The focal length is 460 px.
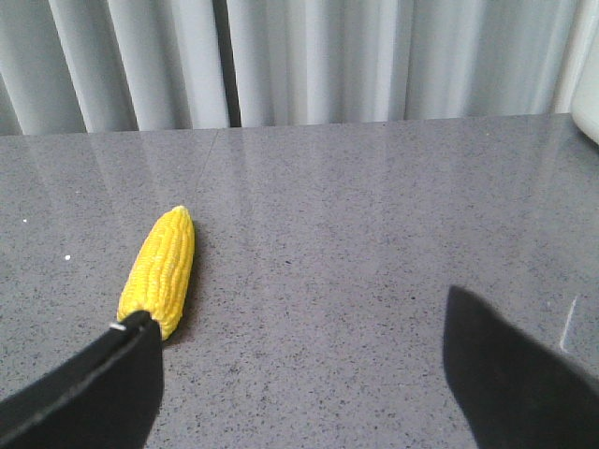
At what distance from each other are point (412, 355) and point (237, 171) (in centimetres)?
36.7

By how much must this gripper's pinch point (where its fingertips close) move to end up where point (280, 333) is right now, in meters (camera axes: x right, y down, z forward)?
(-0.017, 0.068, 0.268)

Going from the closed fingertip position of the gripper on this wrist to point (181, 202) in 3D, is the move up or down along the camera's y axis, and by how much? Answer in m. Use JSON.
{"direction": "up", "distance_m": 0.046}

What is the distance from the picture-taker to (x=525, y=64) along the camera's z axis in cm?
73.4

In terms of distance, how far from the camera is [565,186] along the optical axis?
0.567m

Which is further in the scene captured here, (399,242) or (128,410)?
(399,242)

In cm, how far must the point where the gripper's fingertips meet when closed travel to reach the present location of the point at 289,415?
23.2

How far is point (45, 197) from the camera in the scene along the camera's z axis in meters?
0.593

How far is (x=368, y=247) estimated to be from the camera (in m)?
0.480

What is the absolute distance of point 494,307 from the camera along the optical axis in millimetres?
401

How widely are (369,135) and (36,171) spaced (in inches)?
19.34

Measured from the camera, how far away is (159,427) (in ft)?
1.046

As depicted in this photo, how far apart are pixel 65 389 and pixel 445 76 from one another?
30.05 inches

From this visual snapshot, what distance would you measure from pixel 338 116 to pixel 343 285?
417mm

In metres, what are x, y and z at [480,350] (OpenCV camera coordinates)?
(0.038, 0.028, 0.097)

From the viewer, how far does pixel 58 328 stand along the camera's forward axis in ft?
1.305

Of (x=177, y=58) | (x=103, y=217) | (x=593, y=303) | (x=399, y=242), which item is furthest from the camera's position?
(x=177, y=58)

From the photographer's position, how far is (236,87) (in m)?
0.753

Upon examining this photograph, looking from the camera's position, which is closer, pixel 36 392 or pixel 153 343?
pixel 36 392

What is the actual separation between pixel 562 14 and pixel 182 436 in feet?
2.451

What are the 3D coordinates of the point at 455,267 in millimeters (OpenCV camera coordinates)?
(153, 53, 447)

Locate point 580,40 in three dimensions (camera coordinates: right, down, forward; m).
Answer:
(0.428, -0.260, 0.699)

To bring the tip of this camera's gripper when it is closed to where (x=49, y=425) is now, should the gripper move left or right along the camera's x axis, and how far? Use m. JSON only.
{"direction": "left", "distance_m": 0.039}

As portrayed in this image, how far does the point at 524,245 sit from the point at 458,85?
36.2 centimetres

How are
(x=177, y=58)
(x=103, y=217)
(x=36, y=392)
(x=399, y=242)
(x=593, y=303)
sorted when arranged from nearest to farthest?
(x=36, y=392) → (x=593, y=303) → (x=399, y=242) → (x=103, y=217) → (x=177, y=58)

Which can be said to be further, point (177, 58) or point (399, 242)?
point (177, 58)

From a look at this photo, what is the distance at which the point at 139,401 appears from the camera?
101 mm
